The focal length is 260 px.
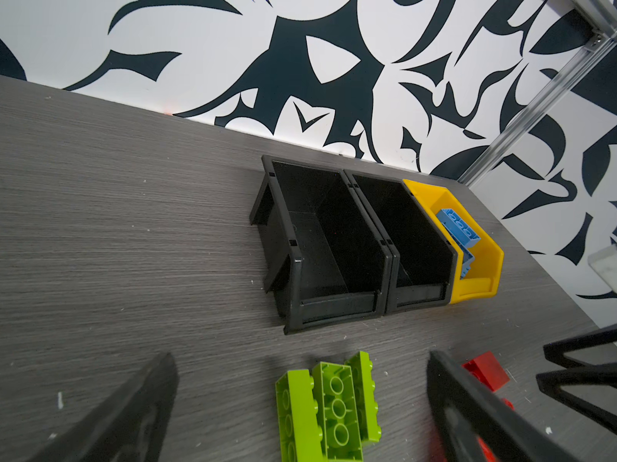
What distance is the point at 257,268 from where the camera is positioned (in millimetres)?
297

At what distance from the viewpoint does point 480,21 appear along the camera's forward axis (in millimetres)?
538

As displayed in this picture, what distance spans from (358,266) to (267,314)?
12.0cm

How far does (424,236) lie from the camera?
373 mm

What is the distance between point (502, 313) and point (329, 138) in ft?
1.520

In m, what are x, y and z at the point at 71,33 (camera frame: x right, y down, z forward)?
(-0.334, -0.260, 0.338)

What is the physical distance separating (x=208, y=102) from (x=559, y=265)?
93.2cm

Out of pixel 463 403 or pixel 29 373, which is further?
pixel 29 373

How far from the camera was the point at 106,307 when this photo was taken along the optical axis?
20.8 centimetres

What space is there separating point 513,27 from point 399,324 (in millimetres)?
669

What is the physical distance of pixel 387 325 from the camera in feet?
1.074

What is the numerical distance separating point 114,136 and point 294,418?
1.246 feet

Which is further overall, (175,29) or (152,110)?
(152,110)

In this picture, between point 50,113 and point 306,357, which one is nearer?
point 306,357

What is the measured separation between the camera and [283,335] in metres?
0.260

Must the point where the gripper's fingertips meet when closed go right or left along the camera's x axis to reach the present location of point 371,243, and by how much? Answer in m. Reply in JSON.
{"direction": "right", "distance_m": 0.076}

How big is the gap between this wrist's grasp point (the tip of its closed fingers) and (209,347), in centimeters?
15.9

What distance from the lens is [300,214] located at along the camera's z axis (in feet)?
1.271

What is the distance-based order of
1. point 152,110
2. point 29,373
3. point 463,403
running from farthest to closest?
point 152,110 > point 29,373 > point 463,403

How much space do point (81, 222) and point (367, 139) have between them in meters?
0.594

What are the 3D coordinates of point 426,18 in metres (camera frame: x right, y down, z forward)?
(0.226, -0.385, 0.496)

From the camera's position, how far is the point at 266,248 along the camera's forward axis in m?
0.311

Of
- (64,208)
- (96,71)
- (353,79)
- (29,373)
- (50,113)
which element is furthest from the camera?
(353,79)

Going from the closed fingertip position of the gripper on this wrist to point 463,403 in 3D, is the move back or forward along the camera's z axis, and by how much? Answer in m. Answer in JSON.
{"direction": "back", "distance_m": 0.019}

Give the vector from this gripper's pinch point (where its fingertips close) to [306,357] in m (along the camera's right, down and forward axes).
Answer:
(0.002, 0.069, 0.160)

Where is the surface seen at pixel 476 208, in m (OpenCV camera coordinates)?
(0.471, -0.060, 0.754)

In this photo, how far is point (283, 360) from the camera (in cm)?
24.6
